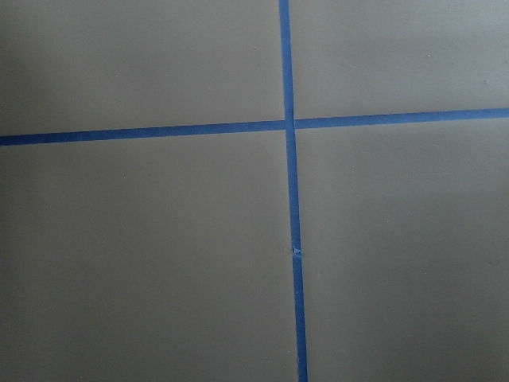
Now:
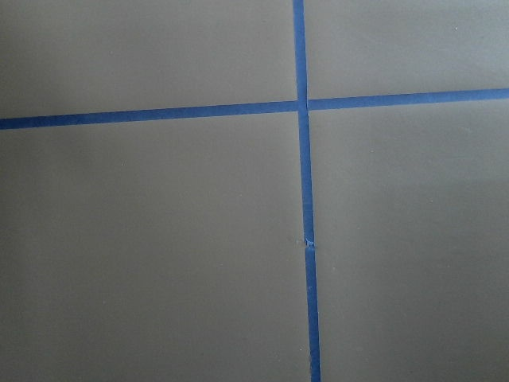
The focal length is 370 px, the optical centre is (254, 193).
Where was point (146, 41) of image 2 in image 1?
[148, 66]
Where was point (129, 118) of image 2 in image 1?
[131, 136]
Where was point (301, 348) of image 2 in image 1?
[288, 350]
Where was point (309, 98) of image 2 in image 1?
[296, 118]
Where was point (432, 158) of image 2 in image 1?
[408, 173]
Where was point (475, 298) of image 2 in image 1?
[451, 303]
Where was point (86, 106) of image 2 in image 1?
[92, 124]
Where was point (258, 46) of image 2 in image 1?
[250, 71]
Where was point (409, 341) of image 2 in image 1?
[390, 344]
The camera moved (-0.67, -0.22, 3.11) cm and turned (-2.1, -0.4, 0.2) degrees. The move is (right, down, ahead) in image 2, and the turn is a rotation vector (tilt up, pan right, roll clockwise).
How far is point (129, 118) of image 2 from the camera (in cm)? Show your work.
In image 1: (131, 136)
Lens distortion: small
With the camera's turn undone = (131, 136) rotated by (2.1, 0.4, -0.2) degrees = (133, 123)
Shift in y = 123 − 118 = 5 px, too small to triangulate
Depth ≈ 35.1 cm
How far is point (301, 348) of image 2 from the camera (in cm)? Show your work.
In image 1: (288, 350)
Lens distortion: small
With the camera's turn undone = (288, 350) rotated by (2.1, 0.4, -0.2) degrees = (291, 334)
Shift in y = 334 − 348 = -14 px
Pixels from centre = 334 − 193 = 141 px
Depth = (focal length × move down − pixels from centre × move ahead) / shift = (370 × (-0.22) − 141 × 3.11) / (-14) = (-81.4 − 438.51) / (-14) = -519.91 / (-14) = 37.1 cm
